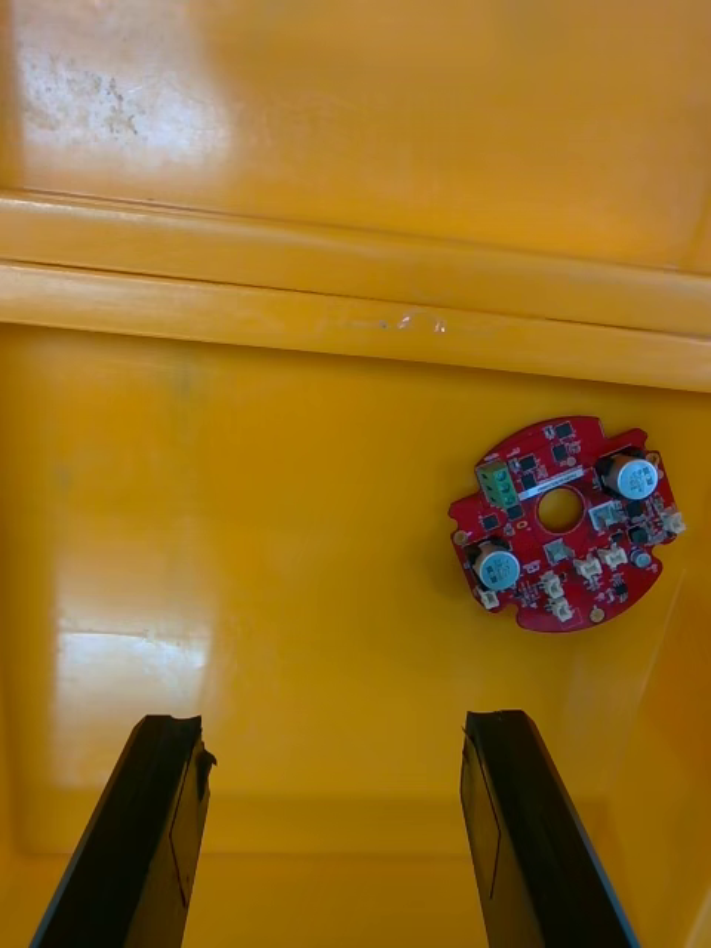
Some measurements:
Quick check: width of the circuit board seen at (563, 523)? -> roughly 8.9 cm
